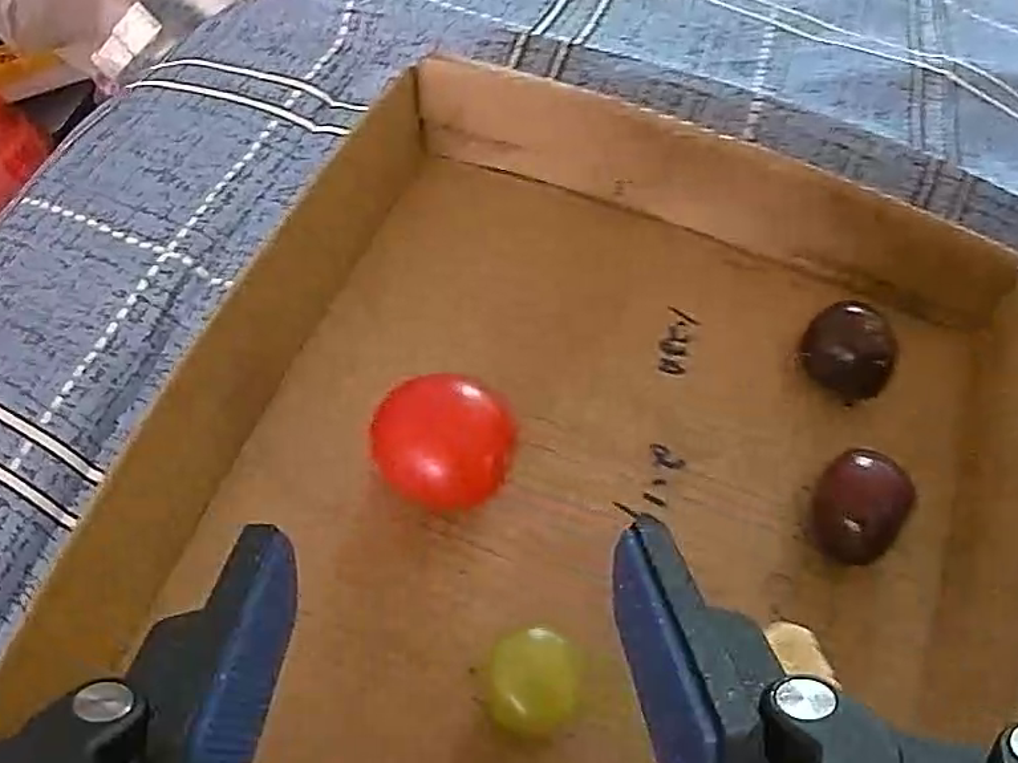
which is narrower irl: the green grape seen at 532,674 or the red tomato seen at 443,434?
the green grape

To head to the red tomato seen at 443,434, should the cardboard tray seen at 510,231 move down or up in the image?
down

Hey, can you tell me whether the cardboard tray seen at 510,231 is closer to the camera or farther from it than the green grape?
farther

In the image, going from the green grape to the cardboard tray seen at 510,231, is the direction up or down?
up

